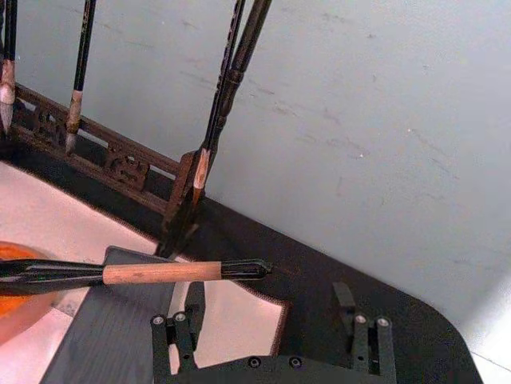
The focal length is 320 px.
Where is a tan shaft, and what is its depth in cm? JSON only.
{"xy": [165, 272], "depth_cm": 21.6}
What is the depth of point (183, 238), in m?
0.341
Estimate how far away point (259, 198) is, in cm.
47.4
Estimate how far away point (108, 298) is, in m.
0.227
